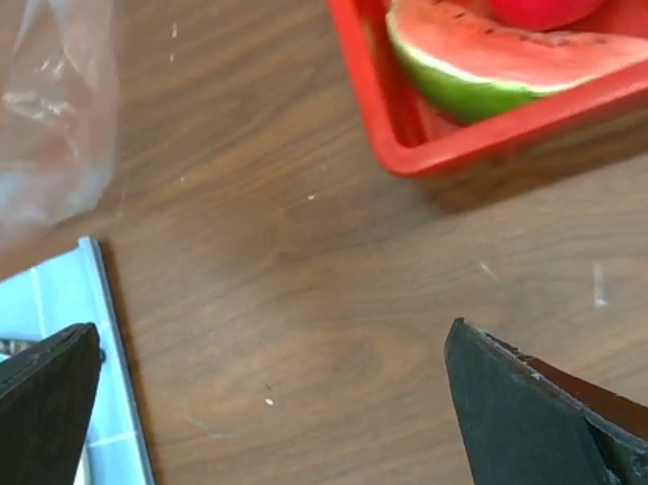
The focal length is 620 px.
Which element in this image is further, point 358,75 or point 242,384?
point 242,384

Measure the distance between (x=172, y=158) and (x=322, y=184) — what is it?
0.409 ft

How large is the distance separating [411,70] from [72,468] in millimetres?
294

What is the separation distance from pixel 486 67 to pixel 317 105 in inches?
4.83

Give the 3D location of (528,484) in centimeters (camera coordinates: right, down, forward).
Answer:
(3.4, 4.0, 10.3)

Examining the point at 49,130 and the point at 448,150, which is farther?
the point at 49,130

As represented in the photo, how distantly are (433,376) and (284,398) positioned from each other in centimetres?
9.9

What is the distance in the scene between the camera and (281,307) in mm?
411

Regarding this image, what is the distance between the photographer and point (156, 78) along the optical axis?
472 millimetres

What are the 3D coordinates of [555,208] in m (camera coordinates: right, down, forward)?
(0.130, -0.019, 0.359)

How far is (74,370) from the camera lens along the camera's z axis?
0.127 m

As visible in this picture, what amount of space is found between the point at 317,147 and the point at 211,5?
148mm

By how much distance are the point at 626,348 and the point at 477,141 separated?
142 mm

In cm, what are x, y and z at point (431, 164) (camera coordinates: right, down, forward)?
(5.2, -3.8, 30.7)

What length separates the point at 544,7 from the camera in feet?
1.072

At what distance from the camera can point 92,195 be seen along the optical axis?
48.2cm

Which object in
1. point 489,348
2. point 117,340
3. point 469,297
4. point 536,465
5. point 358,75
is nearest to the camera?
point 536,465

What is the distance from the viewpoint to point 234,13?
454mm

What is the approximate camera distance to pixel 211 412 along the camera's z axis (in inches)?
16.53

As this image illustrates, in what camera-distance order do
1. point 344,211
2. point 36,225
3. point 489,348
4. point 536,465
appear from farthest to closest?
point 36,225
point 344,211
point 489,348
point 536,465

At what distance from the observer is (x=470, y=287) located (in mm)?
369

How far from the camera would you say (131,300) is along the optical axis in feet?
1.495

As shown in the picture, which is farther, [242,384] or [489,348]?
[242,384]
